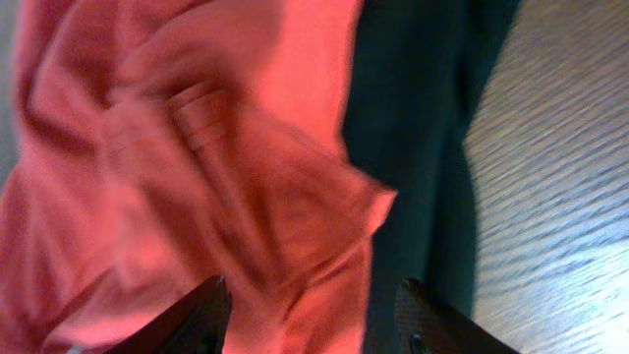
**How far must the jaws travel forward to reach the level of the black garment at (428, 40)? In cm, please.**
7.0 cm

**in gripper frame, up/down to the black garment at (428, 40)? In cm, please.**
6.7 cm up

